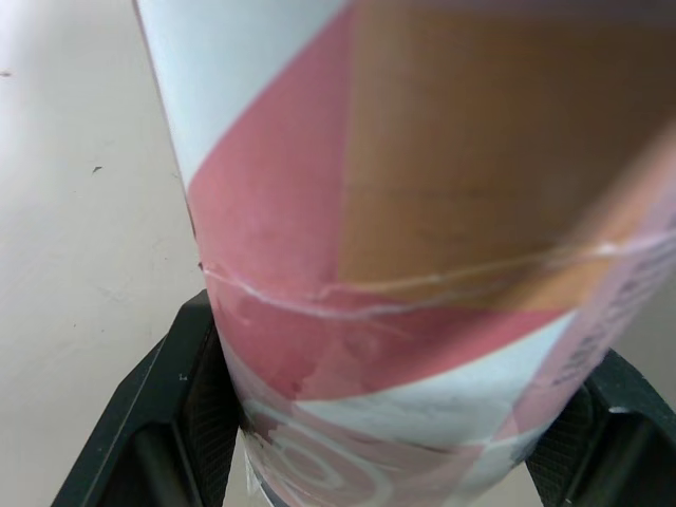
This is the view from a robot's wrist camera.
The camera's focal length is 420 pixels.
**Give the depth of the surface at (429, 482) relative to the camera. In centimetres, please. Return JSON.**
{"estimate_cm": 6.4}

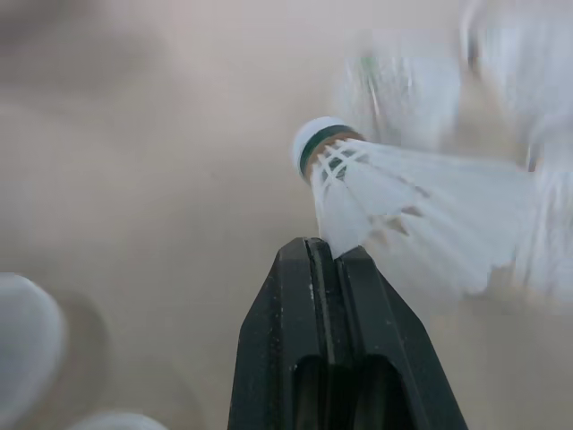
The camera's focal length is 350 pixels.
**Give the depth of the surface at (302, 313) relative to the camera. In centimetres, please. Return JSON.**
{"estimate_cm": 6.2}

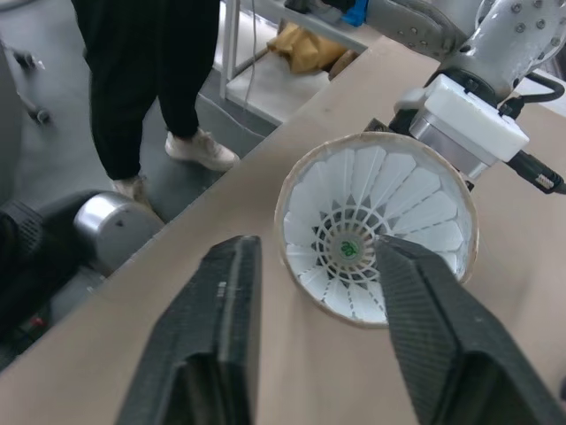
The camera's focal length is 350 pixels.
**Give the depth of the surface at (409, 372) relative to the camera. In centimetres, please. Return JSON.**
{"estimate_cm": 7.3}

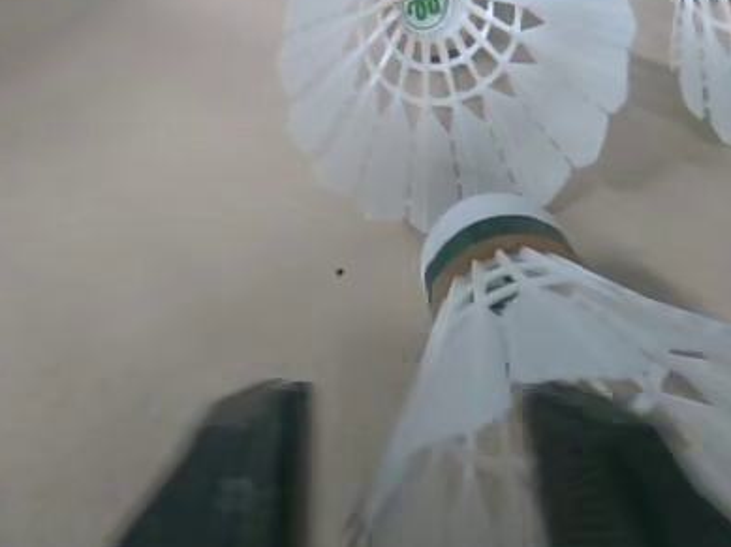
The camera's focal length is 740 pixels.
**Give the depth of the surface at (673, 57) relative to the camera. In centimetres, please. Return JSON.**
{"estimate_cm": 16.6}

